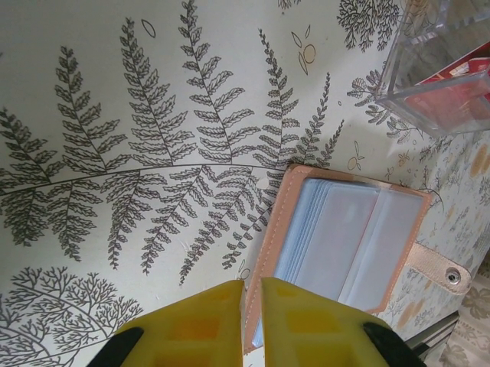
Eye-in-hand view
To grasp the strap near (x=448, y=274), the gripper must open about 0.02 m.
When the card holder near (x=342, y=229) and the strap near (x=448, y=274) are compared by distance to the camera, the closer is the card holder.
